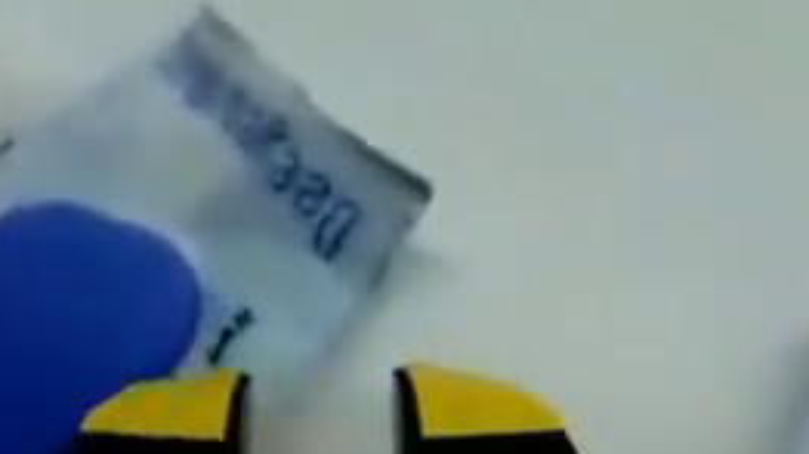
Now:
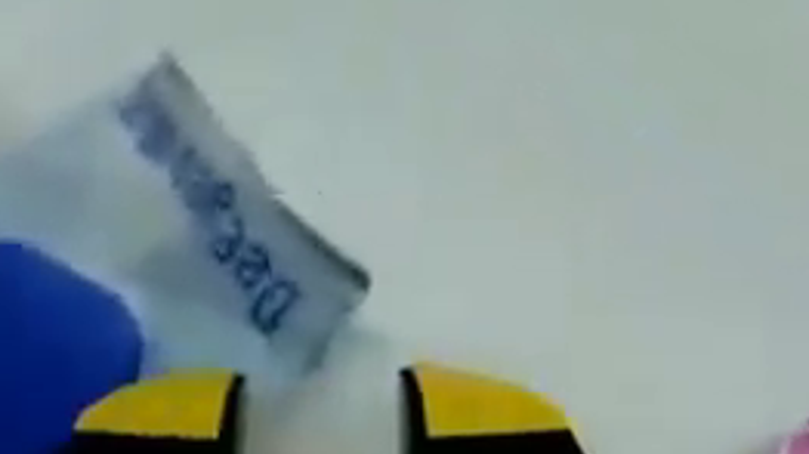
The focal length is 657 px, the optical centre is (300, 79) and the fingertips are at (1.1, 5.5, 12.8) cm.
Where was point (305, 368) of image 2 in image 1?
[369, 287]
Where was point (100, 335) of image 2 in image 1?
[156, 286]
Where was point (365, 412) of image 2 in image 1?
[421, 335]
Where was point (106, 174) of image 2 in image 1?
[151, 129]
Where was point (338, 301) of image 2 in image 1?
[399, 216]
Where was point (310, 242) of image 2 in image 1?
[369, 159]
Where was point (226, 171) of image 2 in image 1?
[278, 106]
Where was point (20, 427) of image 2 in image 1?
[71, 394]
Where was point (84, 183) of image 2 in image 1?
[129, 140]
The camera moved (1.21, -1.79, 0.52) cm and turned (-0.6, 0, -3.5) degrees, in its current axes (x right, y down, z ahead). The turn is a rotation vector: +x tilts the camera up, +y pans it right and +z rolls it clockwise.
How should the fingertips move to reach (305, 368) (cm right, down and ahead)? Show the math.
Same point in image 1: (369, 287)
Lens distortion: too large to triangulate
Depth by eye ≈ 13.7 cm
Right of the camera ≈ 0.1 cm
Down from the camera ≈ 6.5 cm
Offset = (right, down, depth) − fingertips = (0.1, 6.5, 13.7) − (1.1, 5.5, 12.8) = (-1.0, 1.0, 0.9) cm
Between the fingers? maybe
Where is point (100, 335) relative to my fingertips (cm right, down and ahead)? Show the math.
Same point in image 1: (156, 286)
Lens distortion: too large to triangulate
Depth by eye ≈ 15.0 cm
Right of the camera ≈ -5.0 cm
Down from the camera ≈ 6.4 cm
Offset = (right, down, depth) − fingertips = (-5.0, 6.4, 15.0) − (1.1, 5.5, 12.8) = (-6.1, 0.9, 2.2) cm
Between the fingers? no
